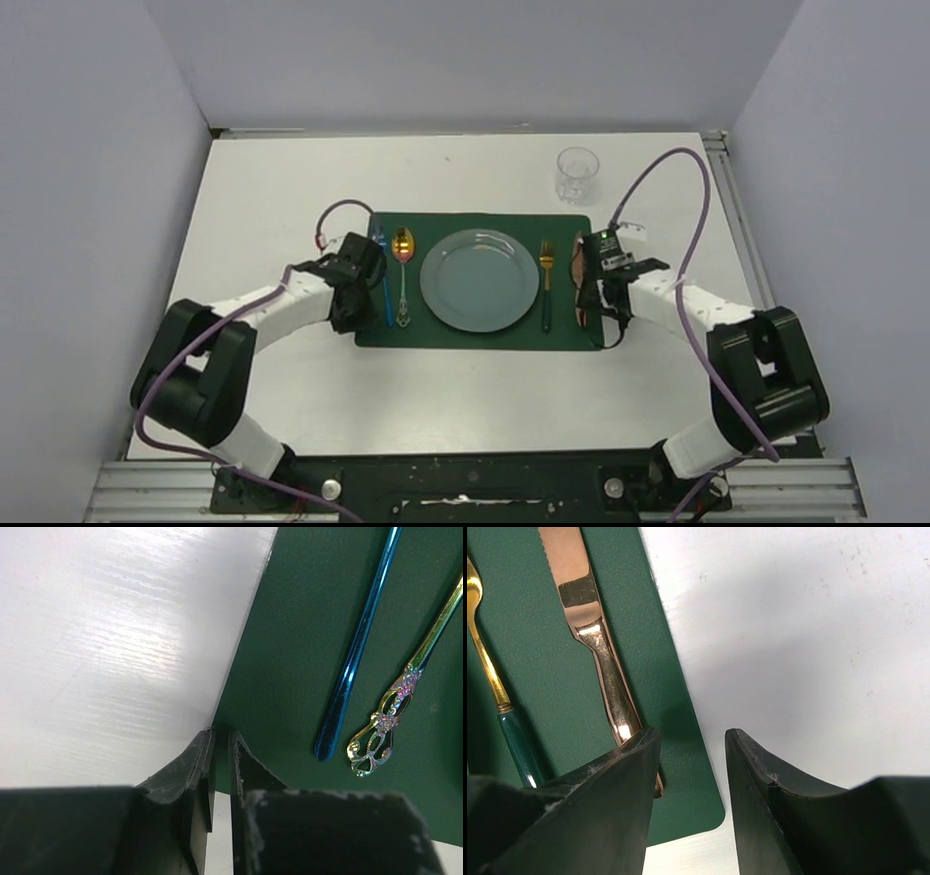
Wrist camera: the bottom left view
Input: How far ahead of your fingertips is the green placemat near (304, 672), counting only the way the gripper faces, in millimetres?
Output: Roughly 18 millimetres
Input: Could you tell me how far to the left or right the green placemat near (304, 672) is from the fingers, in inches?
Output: 1.5 inches to the right
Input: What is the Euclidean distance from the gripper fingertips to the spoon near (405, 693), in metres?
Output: Roughly 0.094 metres
